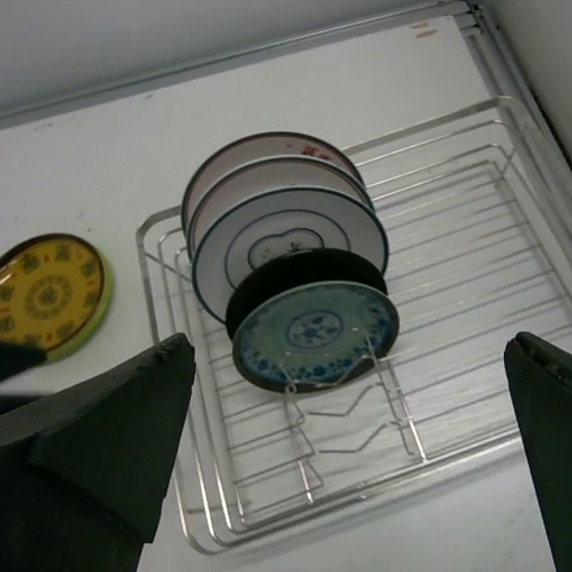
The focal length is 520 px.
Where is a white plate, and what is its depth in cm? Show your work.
Position in the image: (276, 222)
Edge pixels: (192, 272), (374, 217)
Size in the image = √((374 - 192)² + (272 - 217)²) = 190 px
Physical size ≈ 16.5 cm
Distance = focal length · physical size / size in the image = 520 · 16.5 / 190 = 45.2 cm
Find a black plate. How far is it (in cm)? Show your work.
Position in the image: (293, 270)
Edge pixels: (227, 305), (370, 264)
Size in the image = √((370 - 227)² + (305 - 264)²) = 149 px
Physical size ≈ 12.7 cm
Distance = focal length · physical size / size in the image = 520 · 12.7 / 149 = 44.3 cm
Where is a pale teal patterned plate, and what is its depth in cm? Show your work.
Position in the image: (314, 337)
Edge pixels: (236, 363), (394, 310)
Size in the image = √((394 - 236)² + (363 - 310)²) = 167 px
Physical size ≈ 14.5 cm
Distance = focal length · physical size / size in the image = 520 · 14.5 / 167 = 45.1 cm
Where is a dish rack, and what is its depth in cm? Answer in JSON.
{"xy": [502, 252], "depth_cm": 55.6}
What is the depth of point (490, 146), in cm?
61.5
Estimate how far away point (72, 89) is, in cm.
74.9
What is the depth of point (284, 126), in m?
0.66
